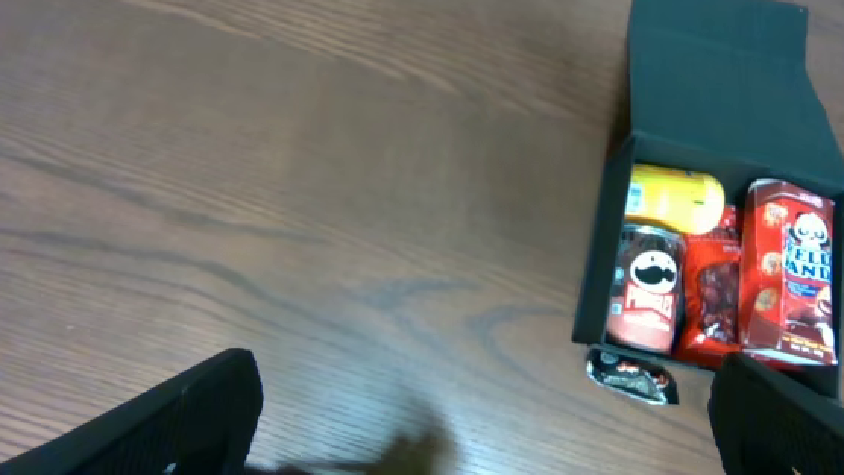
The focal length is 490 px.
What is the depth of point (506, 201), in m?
0.487
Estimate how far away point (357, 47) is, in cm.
51.8
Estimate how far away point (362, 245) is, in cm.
47.0
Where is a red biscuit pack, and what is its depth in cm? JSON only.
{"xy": [787, 336], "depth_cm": 38.2}
